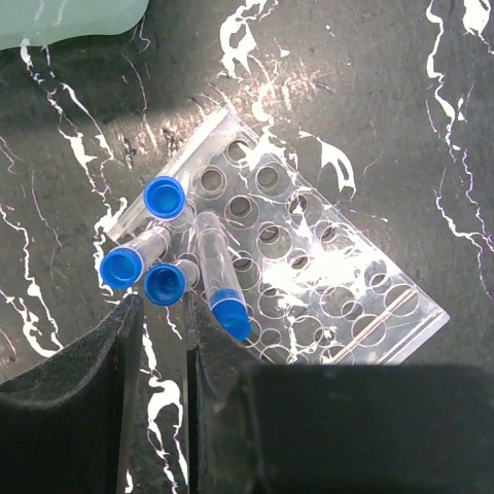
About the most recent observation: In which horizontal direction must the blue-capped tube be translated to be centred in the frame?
right
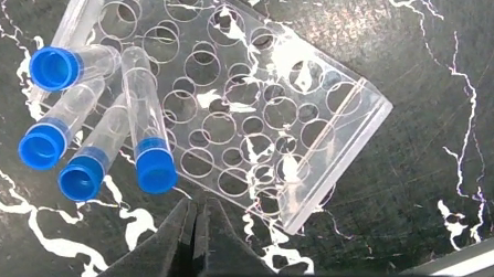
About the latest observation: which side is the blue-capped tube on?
left
